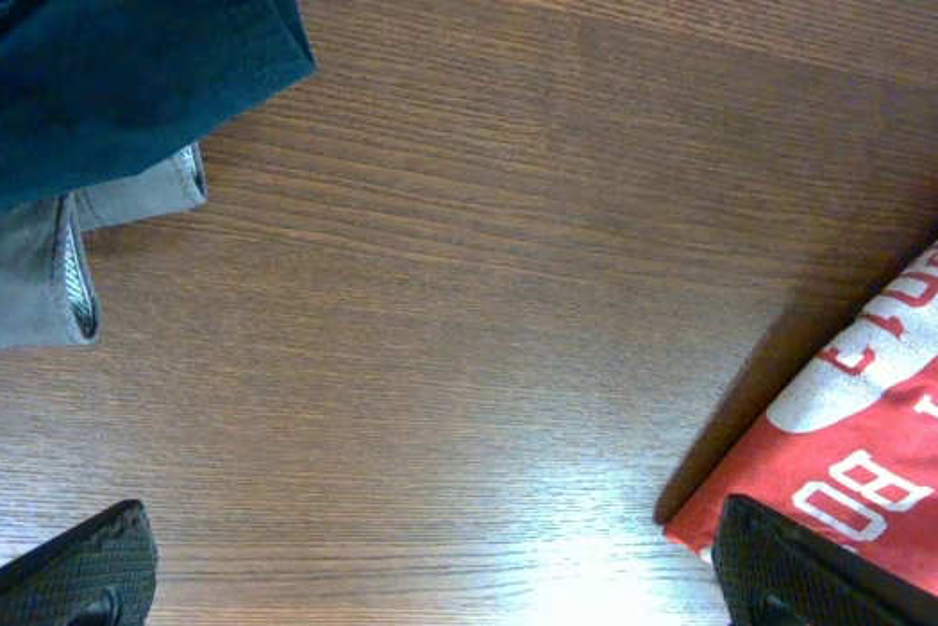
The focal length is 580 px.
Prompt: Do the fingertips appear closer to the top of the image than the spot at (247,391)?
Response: No.

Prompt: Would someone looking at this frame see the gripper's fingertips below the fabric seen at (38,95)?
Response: Yes.

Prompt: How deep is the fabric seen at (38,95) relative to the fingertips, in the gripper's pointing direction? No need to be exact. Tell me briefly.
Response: 9 centimetres from the fingertips.

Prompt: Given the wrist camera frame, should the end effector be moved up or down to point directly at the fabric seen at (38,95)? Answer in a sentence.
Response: Head up to aim at the fabric seen at (38,95).

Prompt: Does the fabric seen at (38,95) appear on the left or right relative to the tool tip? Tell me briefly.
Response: Left, I think.

